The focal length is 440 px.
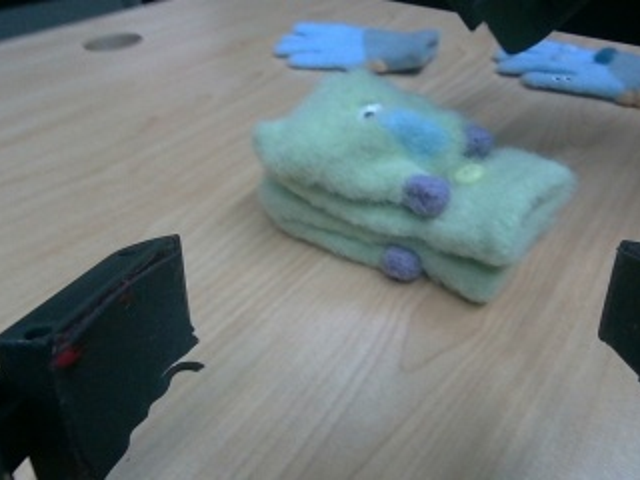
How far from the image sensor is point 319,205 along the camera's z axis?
0.170 metres

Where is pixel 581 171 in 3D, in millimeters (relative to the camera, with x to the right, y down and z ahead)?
(135, -36, 214)

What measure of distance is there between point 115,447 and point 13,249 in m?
0.164

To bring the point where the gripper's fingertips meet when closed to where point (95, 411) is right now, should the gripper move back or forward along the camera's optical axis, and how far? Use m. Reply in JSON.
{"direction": "back", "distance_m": 0.046}

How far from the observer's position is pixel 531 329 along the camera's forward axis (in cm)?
14.6

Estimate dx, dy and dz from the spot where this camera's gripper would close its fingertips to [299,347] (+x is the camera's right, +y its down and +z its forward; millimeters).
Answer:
(-25, 29, 36)

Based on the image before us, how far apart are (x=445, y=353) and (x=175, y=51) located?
13.94 inches

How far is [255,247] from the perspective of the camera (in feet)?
0.614

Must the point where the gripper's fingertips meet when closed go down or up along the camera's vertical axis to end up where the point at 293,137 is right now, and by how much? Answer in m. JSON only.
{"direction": "up", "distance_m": 0.046}

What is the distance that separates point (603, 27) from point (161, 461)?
502mm

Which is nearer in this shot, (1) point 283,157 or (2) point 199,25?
(1) point 283,157

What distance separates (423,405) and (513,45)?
0.124 meters

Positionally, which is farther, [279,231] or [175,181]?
[175,181]

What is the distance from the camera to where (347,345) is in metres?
0.147

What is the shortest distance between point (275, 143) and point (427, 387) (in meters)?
0.101

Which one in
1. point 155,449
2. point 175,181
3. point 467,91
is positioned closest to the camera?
point 155,449

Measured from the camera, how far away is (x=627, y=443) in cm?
11.6

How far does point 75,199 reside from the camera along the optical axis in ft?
0.730

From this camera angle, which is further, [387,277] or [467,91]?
[467,91]

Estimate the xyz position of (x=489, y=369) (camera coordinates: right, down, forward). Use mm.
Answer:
(55, 42, 137)

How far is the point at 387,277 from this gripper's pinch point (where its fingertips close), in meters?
0.058

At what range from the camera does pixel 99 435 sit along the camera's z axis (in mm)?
67

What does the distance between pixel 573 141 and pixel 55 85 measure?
36.1cm

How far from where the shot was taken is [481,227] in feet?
0.460

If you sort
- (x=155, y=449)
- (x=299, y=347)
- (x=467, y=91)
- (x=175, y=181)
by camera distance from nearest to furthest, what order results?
(x=155, y=449)
(x=299, y=347)
(x=175, y=181)
(x=467, y=91)

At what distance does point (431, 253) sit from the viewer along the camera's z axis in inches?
6.20

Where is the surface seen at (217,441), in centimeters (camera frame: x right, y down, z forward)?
(-2.9, 5.8, 12.7)
